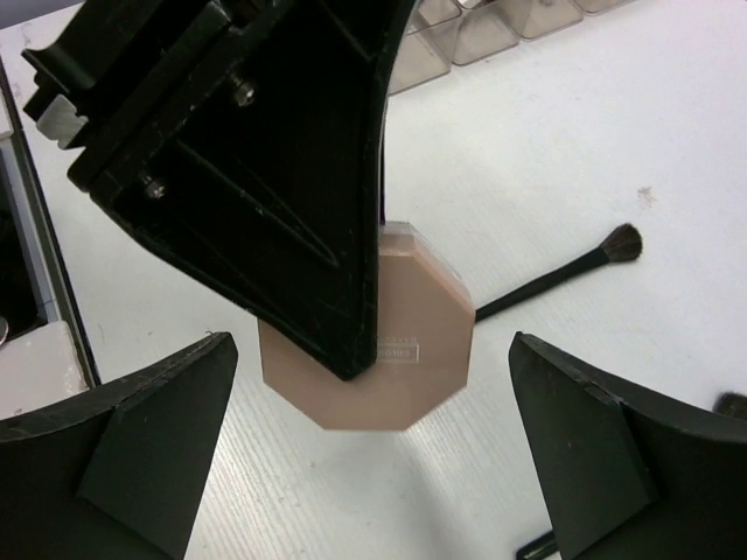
If the gripper shifted slightly left, as seen from its camera, would its distance to the black brush handle at [595, 259] become smaller or larger?
larger
For someone standing in front of the camera and facing it, is the black brush handle at [595, 259] to their right or left?
left
The small brush at [623, 244] lands on which side, right or left, if the image is flipped top-to-bottom?
right
Suppose the right side of the image were blacked out. Would the small brush at [623, 244] be hidden?
yes
